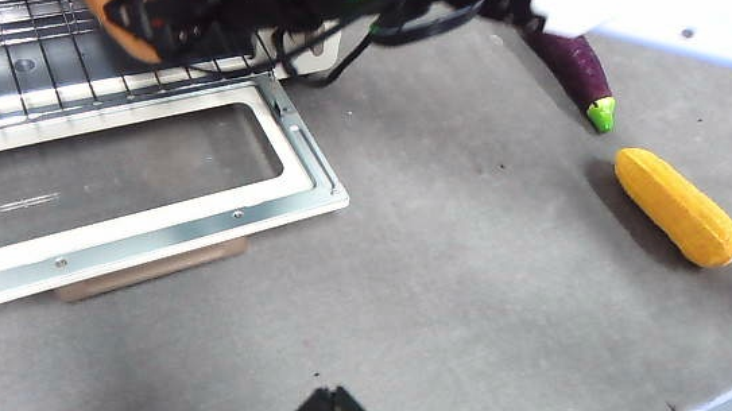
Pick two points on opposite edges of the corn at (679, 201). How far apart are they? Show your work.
Actual size ~ 4.4 cm
Endpoints: (657, 224), (695, 186)
Size in pixels = sqrt((695 - 657)**2 + (224 - 186)**2) = 54 px
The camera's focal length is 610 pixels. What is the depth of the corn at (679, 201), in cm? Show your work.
Distance from the camera = focal length * actual size / size in pixels = 610 * 4.4 / 54 = 49.7 cm
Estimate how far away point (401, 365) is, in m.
0.449
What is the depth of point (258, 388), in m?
0.425
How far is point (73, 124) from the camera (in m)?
0.472
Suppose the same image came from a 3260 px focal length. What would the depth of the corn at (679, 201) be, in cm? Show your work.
Distance from the camera = focal length * actual size / size in pixels = 3260 * 4.4 / 54 = 265.6 cm
